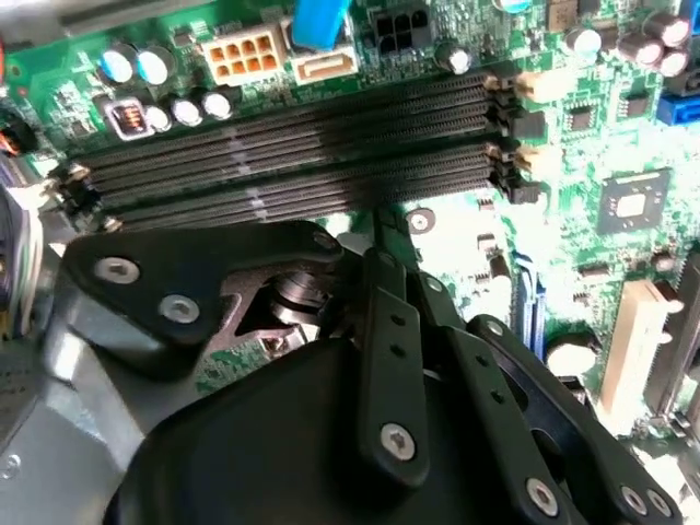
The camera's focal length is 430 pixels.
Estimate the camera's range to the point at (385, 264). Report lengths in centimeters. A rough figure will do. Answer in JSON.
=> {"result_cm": 12}
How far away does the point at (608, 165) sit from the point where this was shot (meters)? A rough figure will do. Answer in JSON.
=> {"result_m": 0.14}
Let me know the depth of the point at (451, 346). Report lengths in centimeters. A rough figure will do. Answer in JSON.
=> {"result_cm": 10}
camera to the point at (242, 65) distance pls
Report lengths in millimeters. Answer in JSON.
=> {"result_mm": 113}
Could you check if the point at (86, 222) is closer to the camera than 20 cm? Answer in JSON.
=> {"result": true}
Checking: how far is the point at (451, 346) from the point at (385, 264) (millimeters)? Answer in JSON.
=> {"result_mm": 34}
